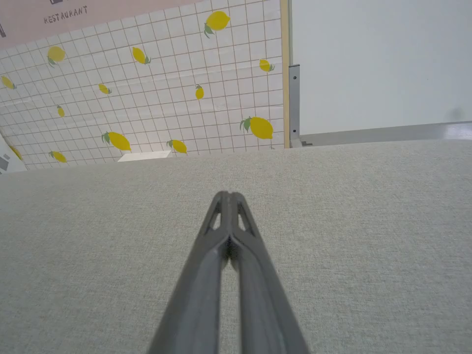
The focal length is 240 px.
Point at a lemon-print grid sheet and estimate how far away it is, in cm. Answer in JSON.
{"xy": [118, 86], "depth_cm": 89.0}
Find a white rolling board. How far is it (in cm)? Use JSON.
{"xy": [422, 62], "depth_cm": 85.3}
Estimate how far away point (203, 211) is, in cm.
28.8
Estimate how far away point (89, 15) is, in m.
0.770
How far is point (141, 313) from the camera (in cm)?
19.4
